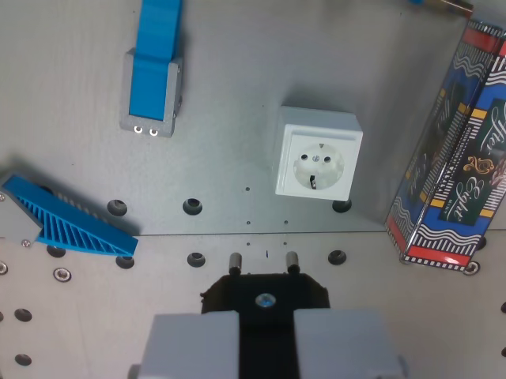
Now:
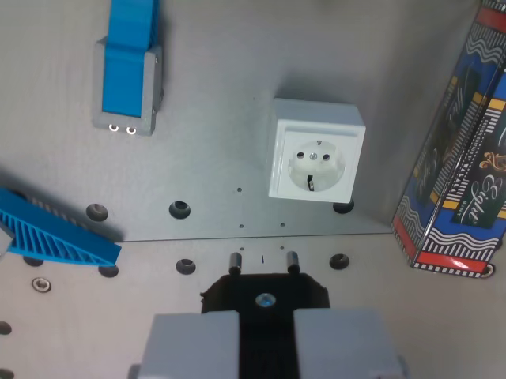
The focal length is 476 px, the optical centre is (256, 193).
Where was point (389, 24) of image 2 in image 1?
[384, 42]
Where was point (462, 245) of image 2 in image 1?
[448, 241]
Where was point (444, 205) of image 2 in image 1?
[432, 204]
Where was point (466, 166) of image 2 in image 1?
[451, 169]
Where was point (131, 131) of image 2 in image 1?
[153, 133]
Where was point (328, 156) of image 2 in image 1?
[329, 159]
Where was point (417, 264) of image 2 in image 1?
[407, 257]
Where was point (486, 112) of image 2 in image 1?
[469, 120]
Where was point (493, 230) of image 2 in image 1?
[476, 227]
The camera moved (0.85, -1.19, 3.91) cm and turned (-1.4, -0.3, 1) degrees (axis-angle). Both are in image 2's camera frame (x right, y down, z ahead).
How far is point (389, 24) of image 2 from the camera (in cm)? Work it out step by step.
In image 1: (384, 42)
Lens distortion: small
With the camera's turn undone = (384, 42) rotated by (1.4, 0.3, -1) degrees = (385, 27)
Parallax in x = 385 - 389 = -4 px, too small to triangulate
Depth by eye ≈ 33.9 cm
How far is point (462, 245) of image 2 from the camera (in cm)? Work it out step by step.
In image 1: (448, 241)
Lens distortion: small
With the camera's turn undone = (448, 241) rotated by (1.4, 0.3, -1) degrees = (451, 226)
Parallax in y = 226 - 245 = -19 px
Pixels from centre = 226 - 193 = 33 px
Depth = (focal length · move down - pixels from centre · move ahead) / parallax = (476 · (-1.19) - 33 · 3.91) / (-19) = (-566.44 - 129.03) / (-19) = -695.47 / (-19) = 36.6 cm
